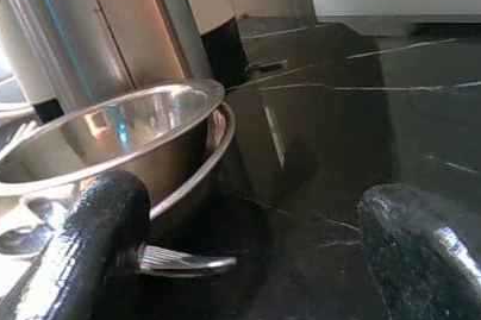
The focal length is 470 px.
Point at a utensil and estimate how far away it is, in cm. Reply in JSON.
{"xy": [166, 148], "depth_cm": 17.7}
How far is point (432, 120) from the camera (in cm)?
20.9
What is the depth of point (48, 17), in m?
0.287
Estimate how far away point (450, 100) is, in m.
0.220
